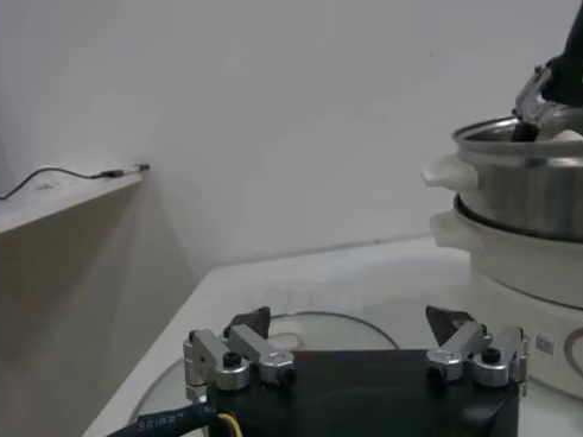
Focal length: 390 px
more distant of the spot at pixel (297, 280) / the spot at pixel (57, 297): spot at pixel (57, 297)
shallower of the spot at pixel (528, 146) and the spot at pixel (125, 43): spot at pixel (528, 146)
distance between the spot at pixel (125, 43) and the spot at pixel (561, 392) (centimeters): 79.8
